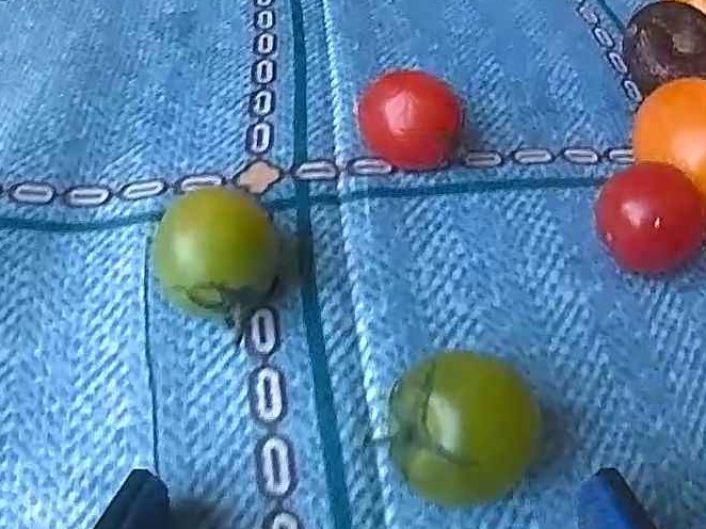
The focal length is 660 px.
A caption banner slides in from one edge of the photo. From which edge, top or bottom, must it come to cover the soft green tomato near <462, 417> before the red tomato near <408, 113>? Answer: bottom
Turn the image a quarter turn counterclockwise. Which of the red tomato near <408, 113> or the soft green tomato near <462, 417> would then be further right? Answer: the soft green tomato
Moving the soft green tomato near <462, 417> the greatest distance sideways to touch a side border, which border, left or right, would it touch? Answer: left
